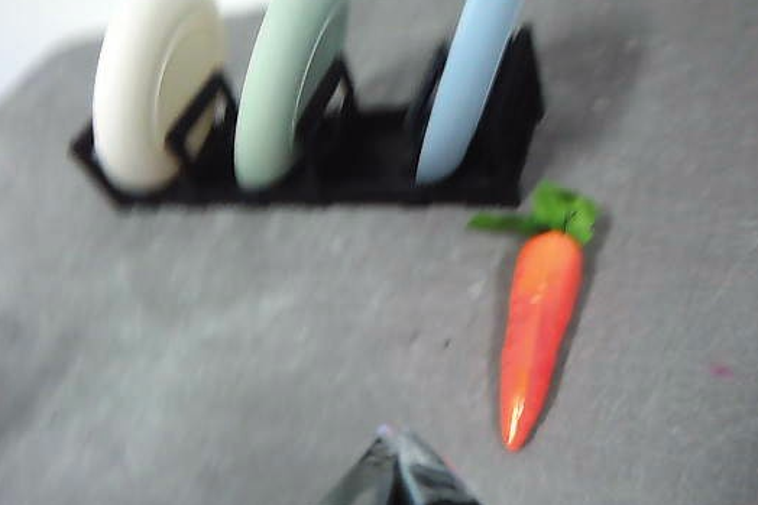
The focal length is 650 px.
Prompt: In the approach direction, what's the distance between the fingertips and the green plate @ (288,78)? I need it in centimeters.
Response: That'd be 35.0 centimeters.

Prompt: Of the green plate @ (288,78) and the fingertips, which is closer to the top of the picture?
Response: The green plate @ (288,78) is closer to the top edge than the fingertips.

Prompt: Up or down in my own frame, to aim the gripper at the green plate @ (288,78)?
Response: The gripper should go up.

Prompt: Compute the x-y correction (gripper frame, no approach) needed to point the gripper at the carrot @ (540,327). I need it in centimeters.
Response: You'd move 8.3 centimeters right and 6.6 centimeters down.

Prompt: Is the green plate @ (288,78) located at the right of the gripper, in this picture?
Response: No

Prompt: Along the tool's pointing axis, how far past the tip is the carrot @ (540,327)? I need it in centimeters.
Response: 23.6 centimeters.

